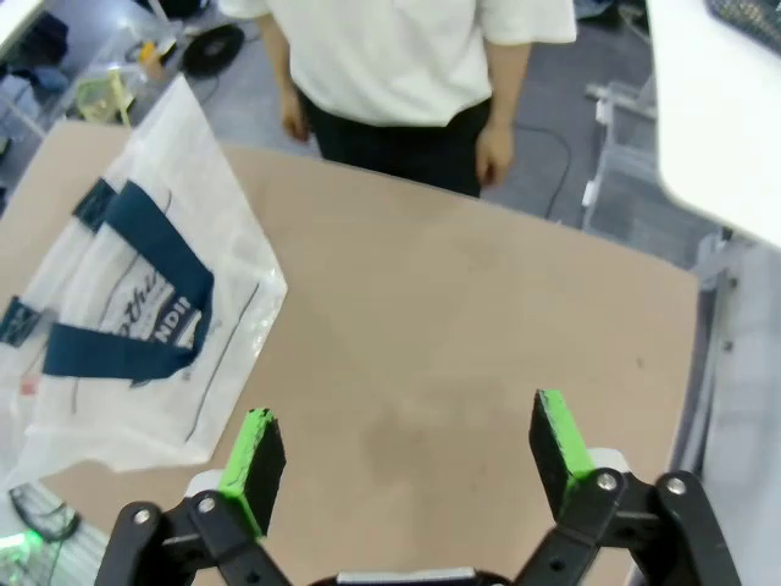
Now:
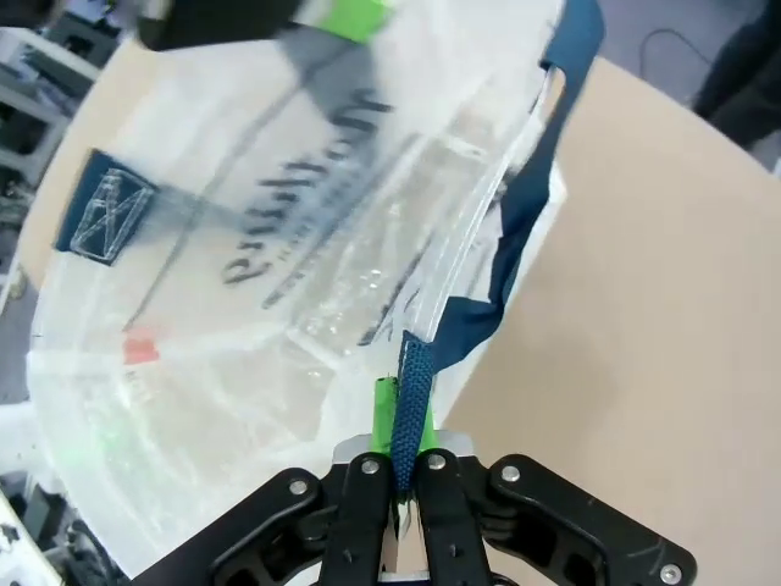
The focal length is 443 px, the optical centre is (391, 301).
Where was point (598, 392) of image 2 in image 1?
[334, 375]
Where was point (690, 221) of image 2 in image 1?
[384, 238]
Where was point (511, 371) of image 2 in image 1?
[268, 375]
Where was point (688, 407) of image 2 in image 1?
[413, 369]
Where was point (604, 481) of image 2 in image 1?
[360, 441]
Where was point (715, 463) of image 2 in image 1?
[456, 408]
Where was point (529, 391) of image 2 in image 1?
[283, 386]
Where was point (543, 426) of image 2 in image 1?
[299, 409]
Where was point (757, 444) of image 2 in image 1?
[493, 385]
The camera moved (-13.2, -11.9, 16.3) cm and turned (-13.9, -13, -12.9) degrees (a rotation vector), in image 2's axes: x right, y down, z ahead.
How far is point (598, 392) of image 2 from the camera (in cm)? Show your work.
Same point in image 1: (334, 375)
Lens distortion: too large to triangulate
Depth ~ 34.5 cm
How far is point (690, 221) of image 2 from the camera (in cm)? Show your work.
Same point in image 1: (384, 238)
Lens distortion: too large to triangulate
Depth ~ 33.7 cm
